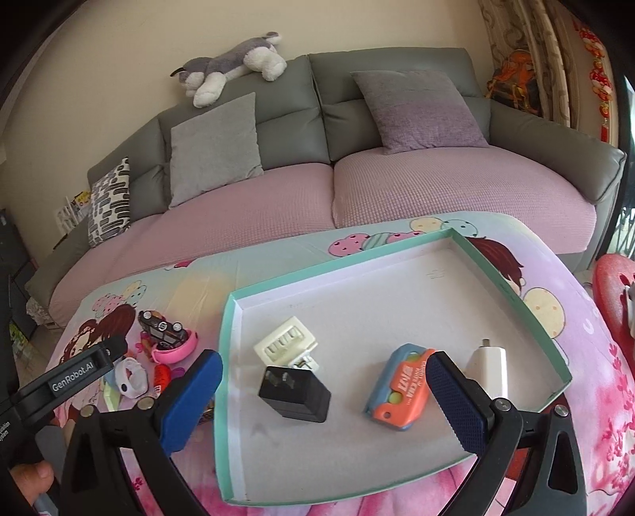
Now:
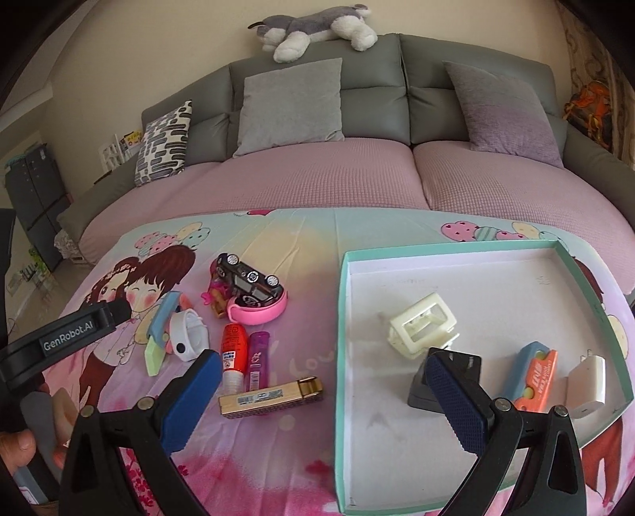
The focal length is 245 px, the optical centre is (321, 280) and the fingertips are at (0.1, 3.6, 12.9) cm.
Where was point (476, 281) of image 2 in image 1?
[354, 293]
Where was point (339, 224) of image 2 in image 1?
[240, 265]
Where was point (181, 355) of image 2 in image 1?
[126, 393]
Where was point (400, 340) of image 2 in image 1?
[263, 362]
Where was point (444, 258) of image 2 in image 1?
[326, 277]
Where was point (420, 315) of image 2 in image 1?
[280, 338]
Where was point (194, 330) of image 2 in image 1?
[136, 374]
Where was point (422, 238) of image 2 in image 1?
[306, 263]
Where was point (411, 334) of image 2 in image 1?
[280, 354]
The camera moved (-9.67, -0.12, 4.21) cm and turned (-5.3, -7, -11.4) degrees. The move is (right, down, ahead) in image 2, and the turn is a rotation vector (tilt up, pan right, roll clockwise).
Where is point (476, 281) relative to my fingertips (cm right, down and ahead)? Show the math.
Match in image 1: (354, 293)
Lens distortion: too large to triangulate
Depth ≈ 22.3 cm
Right of the camera ≈ 16.4 cm
Down from the camera ≈ 0.1 cm
Offset = (right, down, depth) − fingertips = (16.4, 0.1, 22.3) − (0.1, 3.6, 12.9) = (16.3, -3.5, 9.4) cm
Is that point where the fingertips would close? no
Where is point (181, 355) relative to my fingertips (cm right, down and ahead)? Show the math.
Match in image 1: (126, 393)
Lens distortion: too large to triangulate
Depth ≈ 19.1 cm
Right of the camera ≈ -12.9 cm
Down from the camera ≈ 6.9 cm
Offset = (right, down, depth) − fingertips = (-12.9, 6.9, 19.1) − (0.1, 3.6, 12.9) = (-13.0, 3.3, 6.2) cm
Is that point where the fingertips would close? no
